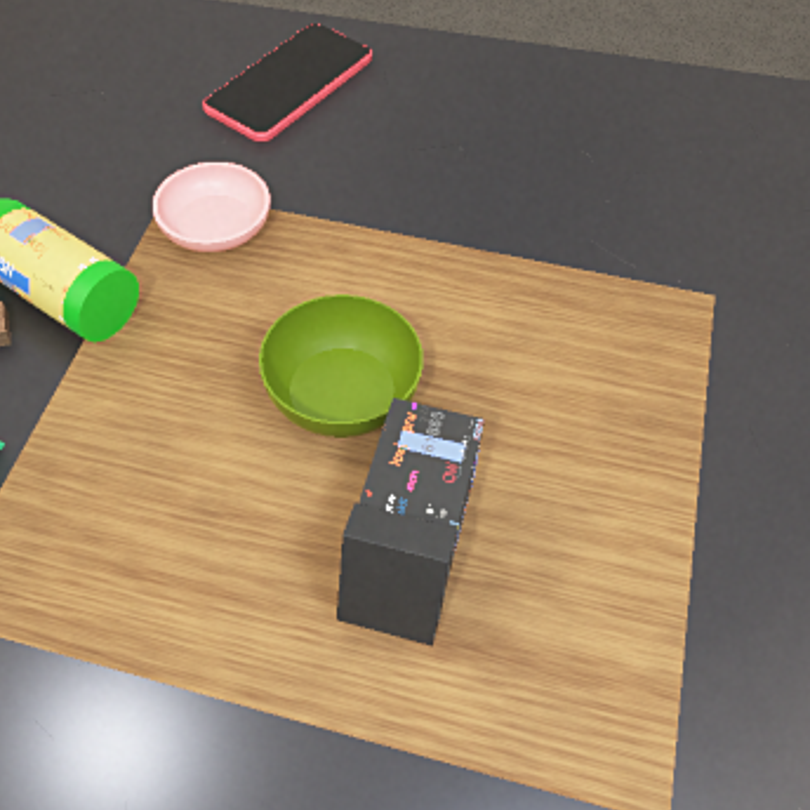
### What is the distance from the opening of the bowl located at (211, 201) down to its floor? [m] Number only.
0.019

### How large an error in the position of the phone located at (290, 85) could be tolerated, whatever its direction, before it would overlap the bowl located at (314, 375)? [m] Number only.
0.208

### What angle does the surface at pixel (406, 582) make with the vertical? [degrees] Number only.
13

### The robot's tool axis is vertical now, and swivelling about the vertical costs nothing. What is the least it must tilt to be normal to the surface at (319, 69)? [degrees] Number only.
0

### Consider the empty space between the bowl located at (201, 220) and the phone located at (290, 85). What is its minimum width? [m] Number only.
0.055

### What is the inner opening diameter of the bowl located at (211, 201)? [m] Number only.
0.077

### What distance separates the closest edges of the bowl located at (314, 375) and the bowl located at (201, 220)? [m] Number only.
0.092

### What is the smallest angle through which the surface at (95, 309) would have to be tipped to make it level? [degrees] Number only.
89

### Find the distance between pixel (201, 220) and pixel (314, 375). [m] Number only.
0.170

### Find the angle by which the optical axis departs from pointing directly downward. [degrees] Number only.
35

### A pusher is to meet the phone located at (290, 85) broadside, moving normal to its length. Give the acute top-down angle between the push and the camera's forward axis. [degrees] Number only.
53

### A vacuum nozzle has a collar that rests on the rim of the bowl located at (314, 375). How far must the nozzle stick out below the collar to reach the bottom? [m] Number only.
0.034

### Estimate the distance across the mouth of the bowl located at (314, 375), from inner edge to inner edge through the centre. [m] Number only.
0.097

